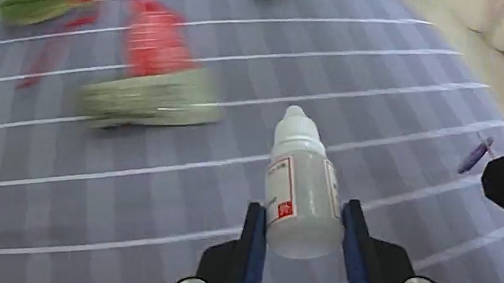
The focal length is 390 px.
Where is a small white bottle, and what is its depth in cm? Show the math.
Position in the image: (303, 200)
Opposite edges: (266, 183), (336, 181)
Size in the image = √((336 − 266)² + (183 − 181)²) = 70 px
True size ≈ 2.3 cm
Depth = focal length × true size ÷ size in the image = 390 × 2.3 ÷ 70 = 12.8 cm
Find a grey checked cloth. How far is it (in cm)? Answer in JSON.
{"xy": [4, 231], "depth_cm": 14.3}
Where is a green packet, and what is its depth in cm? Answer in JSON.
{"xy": [169, 100], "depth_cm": 21.0}
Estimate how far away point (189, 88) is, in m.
0.221
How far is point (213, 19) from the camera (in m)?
0.269
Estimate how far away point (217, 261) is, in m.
0.097
